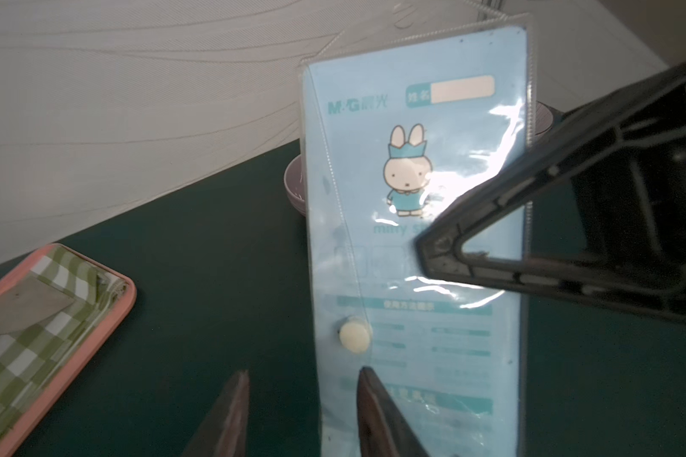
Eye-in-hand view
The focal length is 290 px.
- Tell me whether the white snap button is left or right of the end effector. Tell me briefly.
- Horizontally, the white snap button is offset from the gripper to the right.
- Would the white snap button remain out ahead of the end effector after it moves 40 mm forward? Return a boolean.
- false
